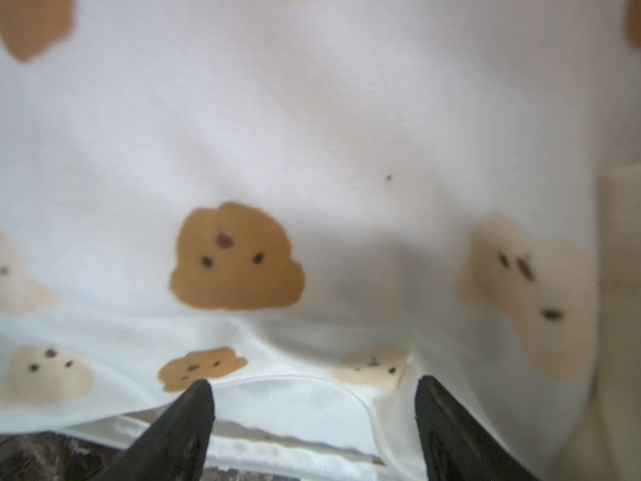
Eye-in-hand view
Query: How far into the scene is the spot at pixel (167, 158), counting from the camera? (Unit: m) Tell me briefly.
Result: I'd say 0.063 m.
Query: the depth at the spot at pixel (130, 101)? (Unit: m) Tell me briefly.
Result: Depth: 0.060 m.
Query: Could you check which is nearer to the camera, the spot at pixel (257, 425) or the spot at pixel (165, 444)? Tell me briefly.
Result: The spot at pixel (165, 444) sits closer.
Query: The spot at pixel (159, 455) is how far from the camera? (Unit: m) Tell me briefly.
Result: Around 0.063 m.
Query: How far would I have to move to get from the spot at pixel (165, 444) to the spot at pixel (286, 159) in a straight line? (Unit: m) Tell me briefly.
Result: That's roughly 0.071 m.
Query: What's the camera depth reading for the spot at pixel (501, 52)? (Unit: m) Tell me briefly.
Result: Maybe 0.055 m.
Query: Report the depth value at the spot at pixel (286, 159). (Unit: m) Tell me briefly.
Result: About 0.060 m from the camera.
